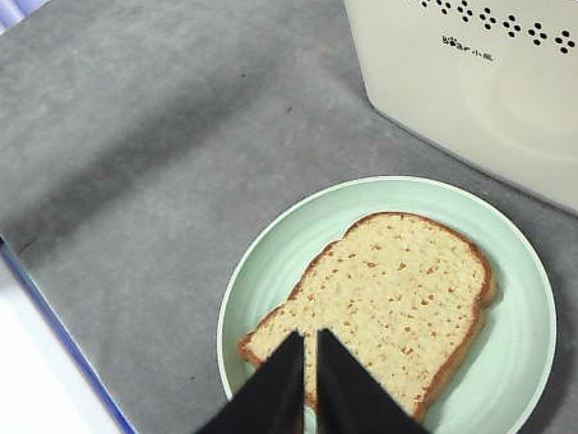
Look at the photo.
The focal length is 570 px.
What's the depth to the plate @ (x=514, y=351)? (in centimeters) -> ~32.6 cm
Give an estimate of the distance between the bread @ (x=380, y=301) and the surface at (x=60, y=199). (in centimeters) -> ~31.3 cm
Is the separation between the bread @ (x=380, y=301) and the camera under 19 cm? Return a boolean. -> false
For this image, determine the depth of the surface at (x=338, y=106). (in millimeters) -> ~481 mm
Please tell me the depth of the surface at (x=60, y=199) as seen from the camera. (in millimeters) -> ~515 mm
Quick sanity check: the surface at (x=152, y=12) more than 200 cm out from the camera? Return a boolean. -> false
